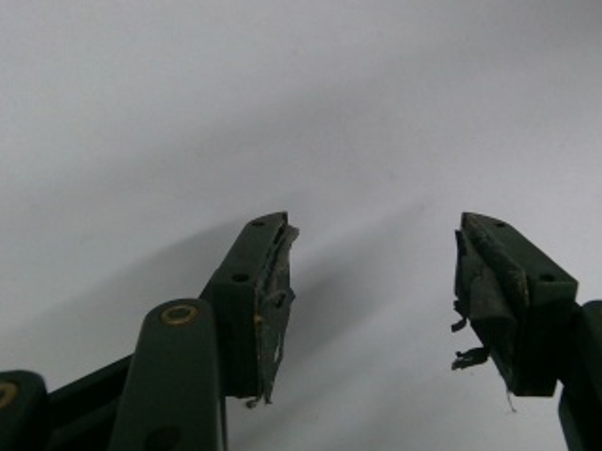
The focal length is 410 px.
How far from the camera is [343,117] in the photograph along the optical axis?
0.148 meters

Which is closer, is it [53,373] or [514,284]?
[514,284]

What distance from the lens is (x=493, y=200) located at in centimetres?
14.7

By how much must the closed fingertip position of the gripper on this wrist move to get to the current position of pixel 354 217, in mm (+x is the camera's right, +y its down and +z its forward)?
(-2, -5, 28)

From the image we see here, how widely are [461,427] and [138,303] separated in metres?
0.106

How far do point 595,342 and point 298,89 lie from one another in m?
0.121

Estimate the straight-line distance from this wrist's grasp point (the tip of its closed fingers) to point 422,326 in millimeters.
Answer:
42

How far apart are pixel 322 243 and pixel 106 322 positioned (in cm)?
6.7

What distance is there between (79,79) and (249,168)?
61mm

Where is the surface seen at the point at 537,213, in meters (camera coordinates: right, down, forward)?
(0.090, -0.005, 0.148)

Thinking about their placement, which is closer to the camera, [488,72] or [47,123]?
[47,123]

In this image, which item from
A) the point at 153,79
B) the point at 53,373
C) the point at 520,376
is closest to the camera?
the point at 520,376

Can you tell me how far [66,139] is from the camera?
0.133 metres

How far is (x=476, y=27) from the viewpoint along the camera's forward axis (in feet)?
0.550

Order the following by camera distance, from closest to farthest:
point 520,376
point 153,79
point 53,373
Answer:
point 520,376, point 53,373, point 153,79

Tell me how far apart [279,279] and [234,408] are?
5.0cm

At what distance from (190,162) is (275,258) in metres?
0.061

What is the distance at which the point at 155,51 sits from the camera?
14.5cm

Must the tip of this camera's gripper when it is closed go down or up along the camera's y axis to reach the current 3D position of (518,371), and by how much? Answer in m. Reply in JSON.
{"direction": "down", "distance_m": 0.026}

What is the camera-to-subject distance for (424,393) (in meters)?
0.125

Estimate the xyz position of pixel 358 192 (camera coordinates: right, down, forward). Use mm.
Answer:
(20, -11, 141)

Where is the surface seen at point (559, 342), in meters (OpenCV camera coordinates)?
(0.048, 0.022, 0.071)

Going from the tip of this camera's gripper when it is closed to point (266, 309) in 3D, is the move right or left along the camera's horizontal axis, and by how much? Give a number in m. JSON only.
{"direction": "left", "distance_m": 0.027}

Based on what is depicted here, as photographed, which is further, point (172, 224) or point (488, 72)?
point (488, 72)

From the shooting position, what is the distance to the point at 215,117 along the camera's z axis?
14.2 centimetres

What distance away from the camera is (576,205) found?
15.1 centimetres

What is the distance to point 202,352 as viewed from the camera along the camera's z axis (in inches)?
2.50
